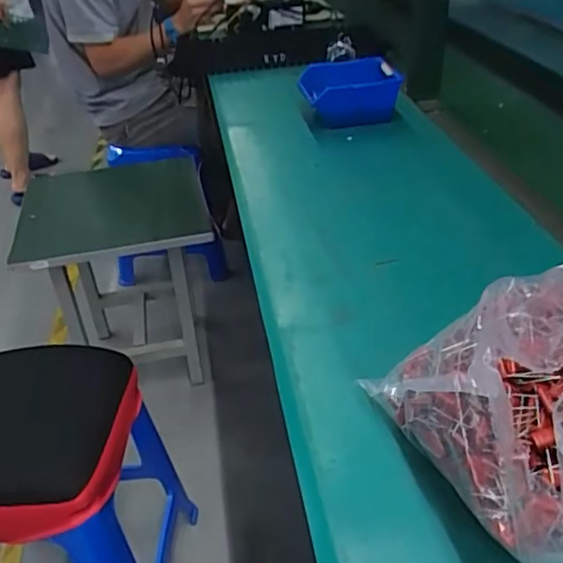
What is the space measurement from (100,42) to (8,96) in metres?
1.001

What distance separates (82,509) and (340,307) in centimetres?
45.4

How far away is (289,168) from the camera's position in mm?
775

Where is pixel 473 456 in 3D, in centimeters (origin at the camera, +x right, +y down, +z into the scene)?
(10.4, 9.5, 32.4)

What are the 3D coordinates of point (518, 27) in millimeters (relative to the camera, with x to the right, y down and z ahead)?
(536, -576, 1357)

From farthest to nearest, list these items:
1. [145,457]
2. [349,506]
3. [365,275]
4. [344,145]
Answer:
[145,457] → [344,145] → [365,275] → [349,506]

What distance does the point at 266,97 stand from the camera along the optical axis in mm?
992

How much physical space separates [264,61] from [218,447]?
0.830 metres

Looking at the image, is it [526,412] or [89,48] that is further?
[89,48]

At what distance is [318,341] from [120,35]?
3.914ft

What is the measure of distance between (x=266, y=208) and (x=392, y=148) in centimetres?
24.1

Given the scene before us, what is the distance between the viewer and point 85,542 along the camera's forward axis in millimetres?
774

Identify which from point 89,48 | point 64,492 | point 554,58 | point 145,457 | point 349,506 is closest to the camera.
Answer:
point 349,506

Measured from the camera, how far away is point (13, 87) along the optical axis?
2.130m

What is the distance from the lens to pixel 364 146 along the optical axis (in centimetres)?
83.1

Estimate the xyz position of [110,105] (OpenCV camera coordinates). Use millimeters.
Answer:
(-440, -454, 1544)

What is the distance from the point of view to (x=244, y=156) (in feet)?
2.698

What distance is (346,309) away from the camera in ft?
1.764

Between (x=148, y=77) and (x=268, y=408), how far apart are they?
2.885 feet

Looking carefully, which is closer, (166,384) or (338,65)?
(338,65)

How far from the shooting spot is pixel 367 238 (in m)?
0.637

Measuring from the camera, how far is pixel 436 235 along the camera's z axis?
2.008ft

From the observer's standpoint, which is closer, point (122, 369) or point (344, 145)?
point (344, 145)
